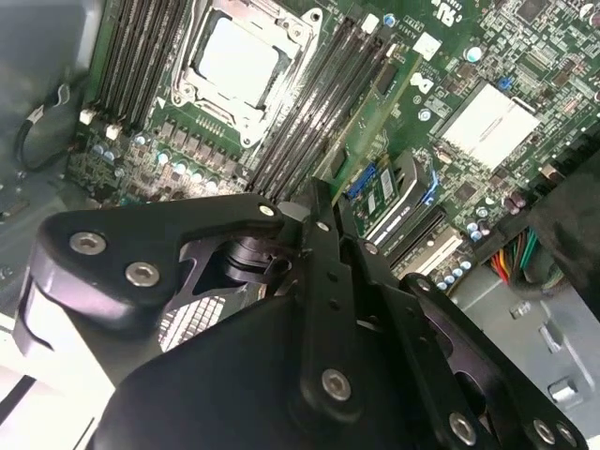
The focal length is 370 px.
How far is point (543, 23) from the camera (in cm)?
21.1
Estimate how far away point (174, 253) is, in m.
0.079
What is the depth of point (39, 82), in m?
0.224
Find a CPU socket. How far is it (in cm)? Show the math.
Location: (247, 53)
Opposite edges: (183, 46), (297, 83)
Apparent size = √((297 - 183)² + (83 - 46)²) = 120 px
Physical size ≈ 7.7 cm
Distance = focal length × physical size / apparent size = 370 × 7.7 / 120 = 23.7 cm
